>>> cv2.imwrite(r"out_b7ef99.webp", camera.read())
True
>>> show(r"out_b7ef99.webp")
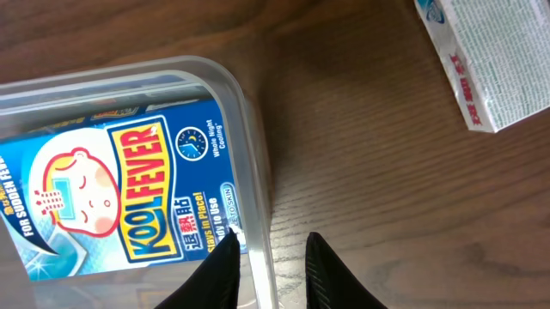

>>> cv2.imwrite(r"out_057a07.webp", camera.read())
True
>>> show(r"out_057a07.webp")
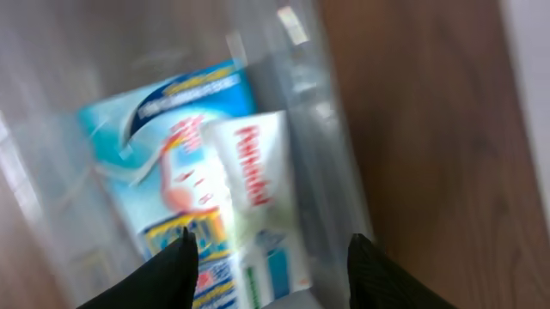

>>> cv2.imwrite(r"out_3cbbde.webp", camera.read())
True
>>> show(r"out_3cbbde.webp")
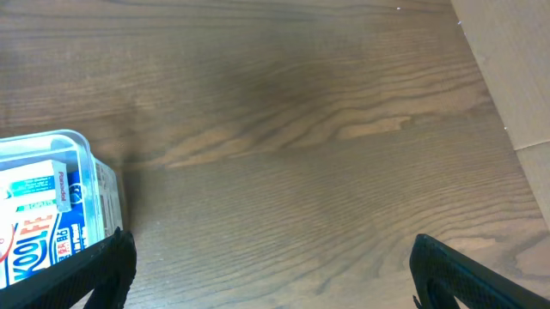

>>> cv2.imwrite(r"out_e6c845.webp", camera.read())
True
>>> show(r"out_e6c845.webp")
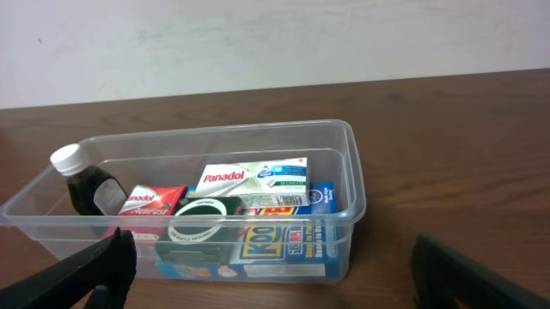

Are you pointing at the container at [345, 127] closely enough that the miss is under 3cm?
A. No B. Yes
A. No
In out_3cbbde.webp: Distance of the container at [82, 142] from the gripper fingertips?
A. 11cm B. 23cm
B. 23cm
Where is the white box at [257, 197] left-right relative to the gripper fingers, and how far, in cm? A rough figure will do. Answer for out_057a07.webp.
left 1cm
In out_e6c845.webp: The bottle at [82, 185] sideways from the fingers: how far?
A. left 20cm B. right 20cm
A. left 20cm
